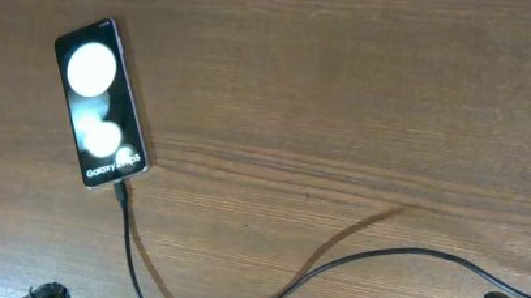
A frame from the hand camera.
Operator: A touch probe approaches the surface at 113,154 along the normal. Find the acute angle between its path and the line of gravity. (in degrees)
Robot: about 1°
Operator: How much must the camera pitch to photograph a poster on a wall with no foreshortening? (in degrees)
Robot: about 75°
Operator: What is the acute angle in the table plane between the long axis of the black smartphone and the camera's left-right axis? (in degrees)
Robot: about 74°
